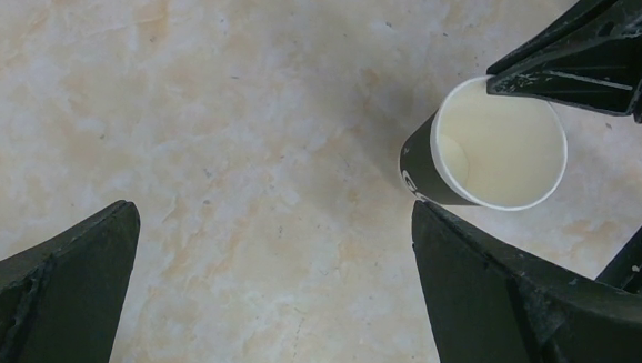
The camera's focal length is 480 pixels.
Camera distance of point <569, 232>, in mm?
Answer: 471 mm or so.
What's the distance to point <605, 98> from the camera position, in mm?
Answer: Approximately 300 mm.
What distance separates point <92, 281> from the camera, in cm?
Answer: Estimated at 10.9 cm.
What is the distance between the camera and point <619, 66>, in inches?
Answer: Estimated at 11.1 in.
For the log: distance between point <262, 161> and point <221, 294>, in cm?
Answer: My estimate is 12.1 cm.
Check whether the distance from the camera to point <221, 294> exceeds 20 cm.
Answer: Yes.
